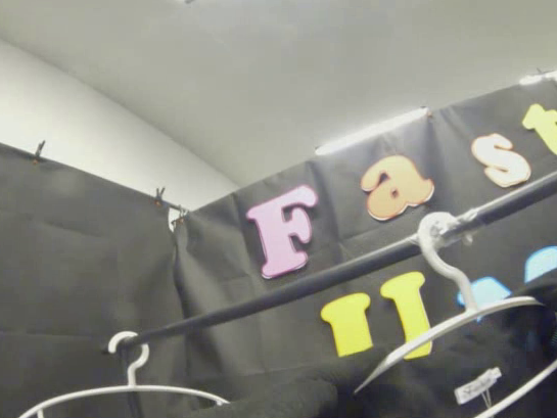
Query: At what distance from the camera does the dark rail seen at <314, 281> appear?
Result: Roughly 30 centimetres.
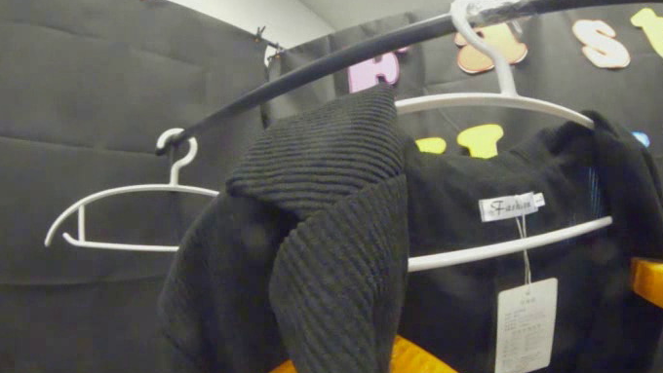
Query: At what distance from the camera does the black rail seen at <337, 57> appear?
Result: Roughly 25 centimetres.
